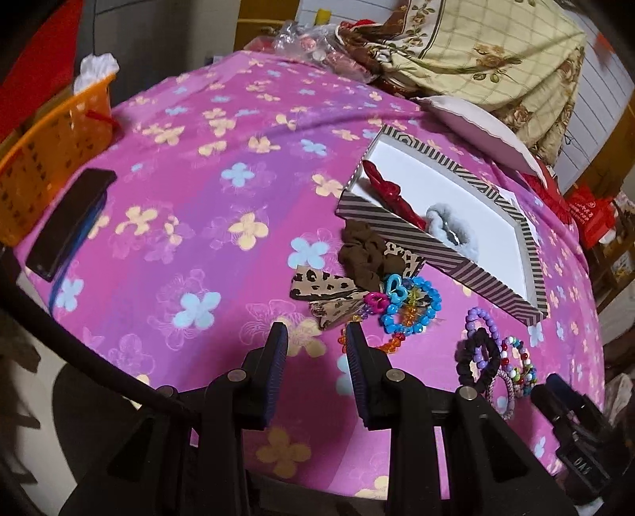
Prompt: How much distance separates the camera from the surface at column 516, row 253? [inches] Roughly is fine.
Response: 13 inches.

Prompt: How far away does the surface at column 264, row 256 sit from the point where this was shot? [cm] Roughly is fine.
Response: 22 centimetres.

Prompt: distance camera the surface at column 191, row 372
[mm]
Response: 151 millimetres.

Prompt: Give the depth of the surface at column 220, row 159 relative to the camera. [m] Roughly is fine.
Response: 0.27 metres.

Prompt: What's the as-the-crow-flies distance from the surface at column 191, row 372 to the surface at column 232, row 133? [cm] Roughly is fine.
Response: 30 centimetres.

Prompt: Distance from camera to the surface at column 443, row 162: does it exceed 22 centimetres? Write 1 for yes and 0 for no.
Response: 1

